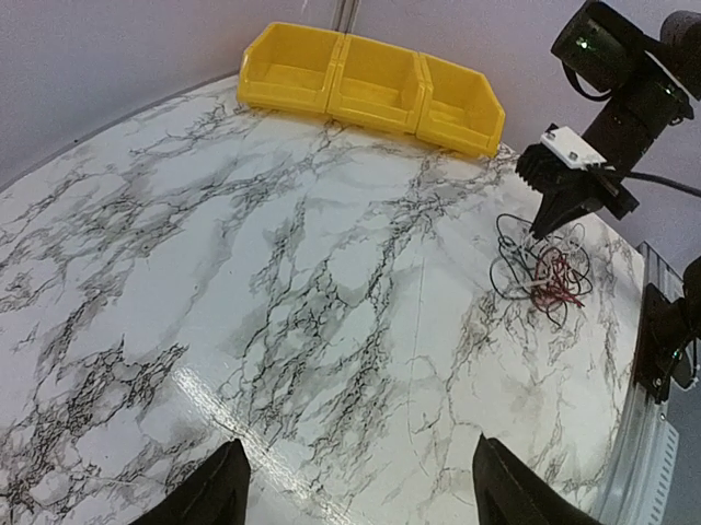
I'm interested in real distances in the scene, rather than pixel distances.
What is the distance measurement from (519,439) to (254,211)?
0.334 meters

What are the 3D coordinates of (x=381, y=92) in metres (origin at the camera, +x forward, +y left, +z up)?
(0.557, -0.040, 0.290)

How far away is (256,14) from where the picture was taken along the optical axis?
1.598 feet

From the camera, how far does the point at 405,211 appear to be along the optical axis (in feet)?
1.344

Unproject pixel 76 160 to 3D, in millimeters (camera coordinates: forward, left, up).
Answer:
(344, 340, 133)

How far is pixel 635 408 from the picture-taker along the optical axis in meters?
0.330

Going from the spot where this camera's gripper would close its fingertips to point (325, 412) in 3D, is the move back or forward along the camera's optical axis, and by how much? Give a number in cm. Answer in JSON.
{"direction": "forward", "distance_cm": 17.4}

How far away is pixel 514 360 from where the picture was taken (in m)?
0.331

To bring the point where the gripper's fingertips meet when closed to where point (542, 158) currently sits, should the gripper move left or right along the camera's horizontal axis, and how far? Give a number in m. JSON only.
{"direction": "right", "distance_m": 0.131}

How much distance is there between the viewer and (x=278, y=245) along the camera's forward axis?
1.128 ft

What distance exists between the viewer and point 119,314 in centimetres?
26.6

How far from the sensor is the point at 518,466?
0.238ft

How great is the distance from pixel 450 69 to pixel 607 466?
1.946 ft

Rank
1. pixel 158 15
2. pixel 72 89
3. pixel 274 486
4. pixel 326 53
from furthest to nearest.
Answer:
pixel 326 53 → pixel 158 15 → pixel 72 89 → pixel 274 486

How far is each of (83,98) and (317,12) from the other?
45.3 centimetres

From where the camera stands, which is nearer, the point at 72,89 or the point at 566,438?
the point at 566,438

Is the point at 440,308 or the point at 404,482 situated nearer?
the point at 404,482

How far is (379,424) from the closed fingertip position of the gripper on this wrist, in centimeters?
19.1

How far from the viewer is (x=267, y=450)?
24.0 cm

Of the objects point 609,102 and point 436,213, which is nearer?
point 609,102

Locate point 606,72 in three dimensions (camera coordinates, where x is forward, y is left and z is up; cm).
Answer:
(22.5, -20.3, 16.1)

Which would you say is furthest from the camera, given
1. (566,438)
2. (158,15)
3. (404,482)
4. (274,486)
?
(158,15)

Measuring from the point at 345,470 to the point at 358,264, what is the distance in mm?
188

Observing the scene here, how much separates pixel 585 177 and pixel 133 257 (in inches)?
16.12

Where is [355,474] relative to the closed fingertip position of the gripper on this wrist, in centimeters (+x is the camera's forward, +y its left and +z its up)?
(15.2, 0.2, -9.8)

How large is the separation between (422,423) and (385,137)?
14.60 inches

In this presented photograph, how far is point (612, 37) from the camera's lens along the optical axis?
0.681ft
